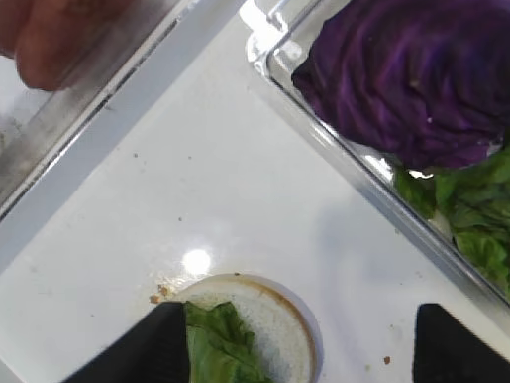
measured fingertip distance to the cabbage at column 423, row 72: 13.5 centimetres
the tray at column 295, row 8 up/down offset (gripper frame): up by 7.7 centimetres
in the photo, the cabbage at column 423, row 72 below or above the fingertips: above
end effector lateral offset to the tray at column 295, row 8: left by 0.2 centimetres
